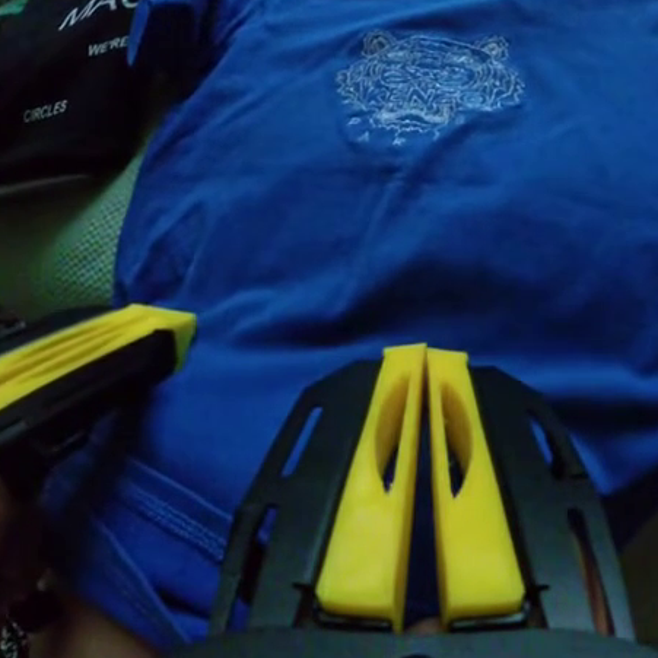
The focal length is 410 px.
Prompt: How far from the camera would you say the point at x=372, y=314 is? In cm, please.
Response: ~23.2cm

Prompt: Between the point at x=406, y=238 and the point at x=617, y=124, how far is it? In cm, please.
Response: ~17.3cm

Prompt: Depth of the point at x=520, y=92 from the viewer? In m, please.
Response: ~0.251m

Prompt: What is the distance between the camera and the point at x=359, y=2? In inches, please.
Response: ~13.7in

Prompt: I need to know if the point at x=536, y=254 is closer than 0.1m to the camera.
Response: no

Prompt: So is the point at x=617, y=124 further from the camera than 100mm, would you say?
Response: yes

